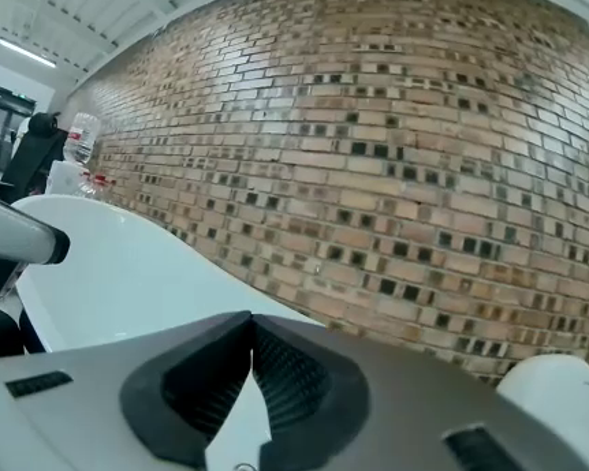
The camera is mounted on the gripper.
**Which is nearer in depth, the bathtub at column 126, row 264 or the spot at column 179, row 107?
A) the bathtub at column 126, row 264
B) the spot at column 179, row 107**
A)

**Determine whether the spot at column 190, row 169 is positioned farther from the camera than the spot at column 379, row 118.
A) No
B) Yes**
B)

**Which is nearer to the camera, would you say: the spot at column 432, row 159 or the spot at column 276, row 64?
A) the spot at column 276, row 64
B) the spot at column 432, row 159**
B)

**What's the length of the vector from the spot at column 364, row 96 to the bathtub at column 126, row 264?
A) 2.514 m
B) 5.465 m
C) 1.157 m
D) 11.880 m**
C)

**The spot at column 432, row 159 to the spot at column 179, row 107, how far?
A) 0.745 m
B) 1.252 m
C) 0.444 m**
B)

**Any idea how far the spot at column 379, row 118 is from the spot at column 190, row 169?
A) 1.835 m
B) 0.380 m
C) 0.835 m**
C)

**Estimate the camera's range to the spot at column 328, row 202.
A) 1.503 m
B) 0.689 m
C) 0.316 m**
B)

